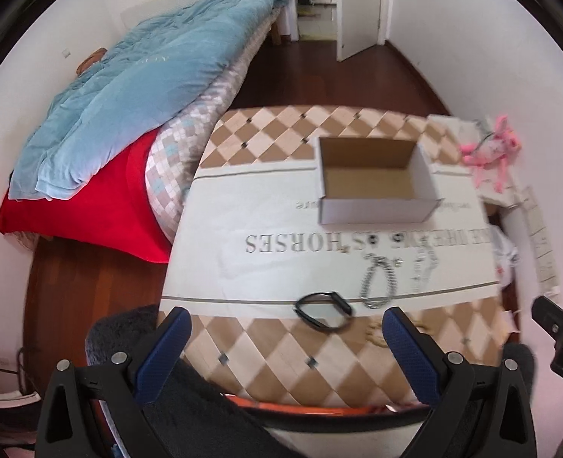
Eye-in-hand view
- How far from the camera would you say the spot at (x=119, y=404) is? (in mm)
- Roughly 39 millimeters
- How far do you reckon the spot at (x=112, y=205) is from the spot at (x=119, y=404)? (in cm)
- Roughly 57.9 centimeters
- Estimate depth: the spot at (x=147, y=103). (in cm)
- Roughly 39.9 centimeters
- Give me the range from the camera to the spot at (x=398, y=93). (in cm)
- Roughly 122.8 centimeters
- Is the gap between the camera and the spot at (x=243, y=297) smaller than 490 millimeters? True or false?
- True
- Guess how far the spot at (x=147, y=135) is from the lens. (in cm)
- Roughly 43.7 centimeters
